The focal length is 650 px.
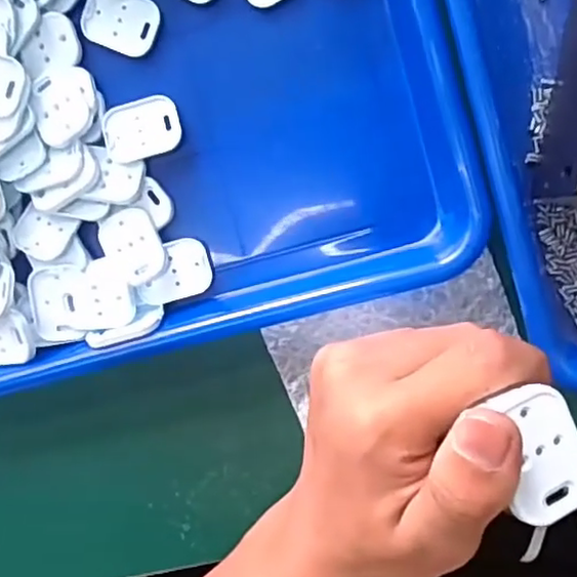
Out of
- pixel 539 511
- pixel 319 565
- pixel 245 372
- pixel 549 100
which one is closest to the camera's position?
pixel 539 511

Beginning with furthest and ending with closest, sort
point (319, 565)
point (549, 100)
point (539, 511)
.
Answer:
1. point (549, 100)
2. point (319, 565)
3. point (539, 511)

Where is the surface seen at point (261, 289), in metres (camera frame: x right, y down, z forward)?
(-0.014, 0.000, 0.351)

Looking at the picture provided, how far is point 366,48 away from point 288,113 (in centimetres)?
5.0

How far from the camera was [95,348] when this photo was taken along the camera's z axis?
33.9 centimetres

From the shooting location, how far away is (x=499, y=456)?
18.6 cm

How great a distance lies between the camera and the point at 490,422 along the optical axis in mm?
184

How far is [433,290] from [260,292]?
0.09 meters

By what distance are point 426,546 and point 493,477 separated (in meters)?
0.04

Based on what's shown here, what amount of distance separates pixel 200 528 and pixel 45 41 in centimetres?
28.0

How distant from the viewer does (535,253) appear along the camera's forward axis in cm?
32.4

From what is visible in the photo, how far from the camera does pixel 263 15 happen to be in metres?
0.33

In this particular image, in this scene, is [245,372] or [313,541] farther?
[245,372]

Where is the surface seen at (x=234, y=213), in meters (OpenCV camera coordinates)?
(-0.029, -0.040, 0.347)

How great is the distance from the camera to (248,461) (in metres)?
0.37

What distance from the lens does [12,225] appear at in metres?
0.35

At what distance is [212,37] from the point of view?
0.33 metres

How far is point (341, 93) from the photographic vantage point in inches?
13.12

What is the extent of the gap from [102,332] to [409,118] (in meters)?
0.19

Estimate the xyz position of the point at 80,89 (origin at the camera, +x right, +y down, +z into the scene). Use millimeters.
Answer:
(-107, -103, 335)

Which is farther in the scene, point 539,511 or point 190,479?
point 190,479

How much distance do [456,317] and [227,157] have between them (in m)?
0.14
